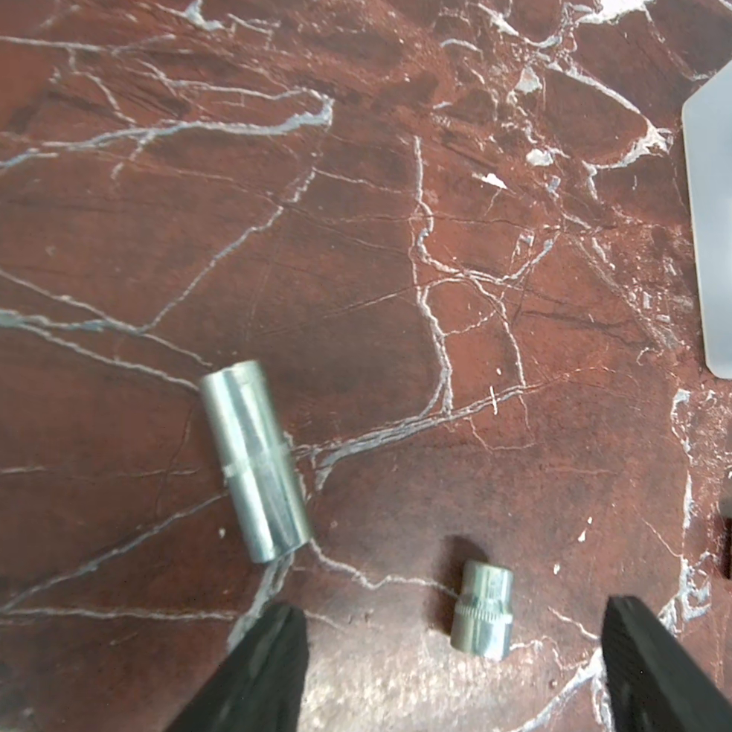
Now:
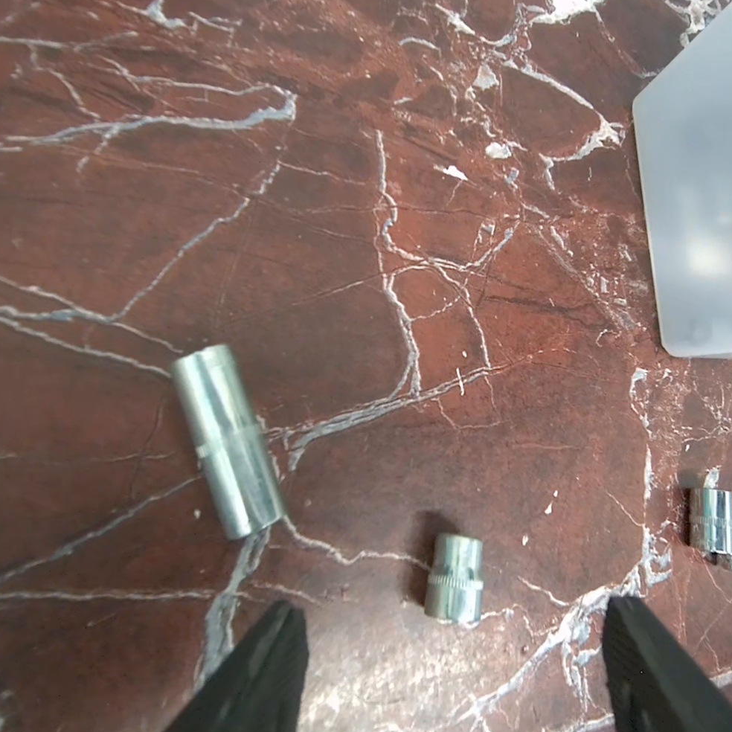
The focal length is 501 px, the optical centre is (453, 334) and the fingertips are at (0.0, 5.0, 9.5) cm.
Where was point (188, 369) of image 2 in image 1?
[217, 386]
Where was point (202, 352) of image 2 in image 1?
[232, 369]
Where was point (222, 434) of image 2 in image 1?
[249, 454]
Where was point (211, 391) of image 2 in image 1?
[240, 409]
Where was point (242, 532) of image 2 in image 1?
[266, 556]
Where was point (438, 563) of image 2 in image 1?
[466, 592]
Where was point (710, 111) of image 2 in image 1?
out of view
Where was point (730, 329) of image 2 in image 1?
out of view
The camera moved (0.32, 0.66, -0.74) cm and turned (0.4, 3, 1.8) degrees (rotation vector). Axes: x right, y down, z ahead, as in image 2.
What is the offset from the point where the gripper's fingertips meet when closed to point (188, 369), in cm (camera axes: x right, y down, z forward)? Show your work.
In image 1: (217, 386)
Lens distortion: small
Without the rotation = (217, 386) rotated by (-0.4, -3, -1.8) degrees = (186, 399)
Shift in y = 399 - 369 = 30 px
Pixels from centre = 399 - 334 = 65 px
Depth = (focal length · move down - pixels from centre · move ahead) / shift = (501 · 0.66 - 65 · (-0.74)) / 30 = (330.66 - (-48.1)) / 30 = 378.76 / 30 = 12.6 cm
Right of the camera = (x - centre x) · depth / focal length = (188 - 453) · 12.6 / 501 = -6.7 cm
Down from the camera = (y - centre y) · depth / focal length = (369 - 334) · 12.6 / 501 = 0.9 cm
From the fingertips = (right, down, depth) - fingertips = (-6.7, 0.9, 12.6) - (0.0, 5.0, 9.5) = (-6.7, -4.1, 3.1) cm
Between the fingers? no
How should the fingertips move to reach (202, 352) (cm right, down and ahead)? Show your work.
In image 1: (232, 369)
Lens distortion: small
Without the rotation = (232, 369) rotated by (-0.4, -3, -1.8) degrees = (201, 381)
Shift in y = 381 - 352 = 29 px
Pixels from centre = 381 - 334 = 47 px
Depth = (focal length · move down - pixels from centre · move ahead) / shift = (501 · 0.66 - 47 · (-0.74)) / 29 = (330.66 - (-34.78)) / 29 = 365.44 / 29 = 12.6 cm
Right of the camera = (x - centre x) · depth / focal length = (202 - 453) · 12.6 / 501 = -6.3 cm
Down from the camera = (y - centre y) · depth / focal length = (352 - 334) · 12.6 / 501 = 0.5 cm
From the fingertips = (right, down, depth) - fingertips = (-6.3, 0.5, 12.6) - (0.0, 5.0, 9.5) = (-6.3, -4.5, 3.1) cm
Between the fingers? no
